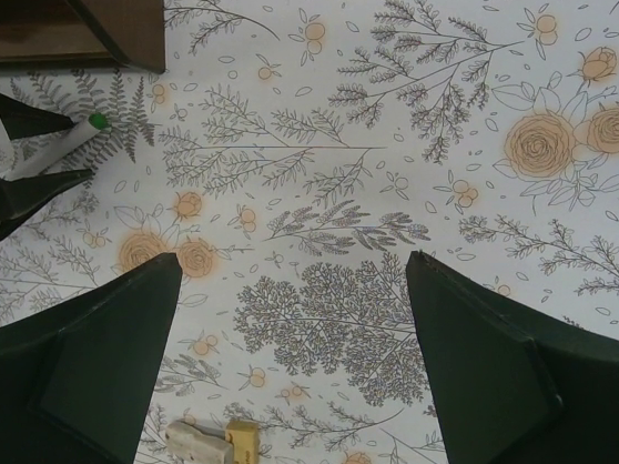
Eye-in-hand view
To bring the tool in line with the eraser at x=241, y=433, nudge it left.
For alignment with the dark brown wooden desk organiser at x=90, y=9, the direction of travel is left.
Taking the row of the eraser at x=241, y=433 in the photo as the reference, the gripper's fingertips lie above it.
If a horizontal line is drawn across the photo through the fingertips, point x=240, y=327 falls below it.
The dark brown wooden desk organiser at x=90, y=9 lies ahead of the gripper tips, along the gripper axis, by 14.1 cm.
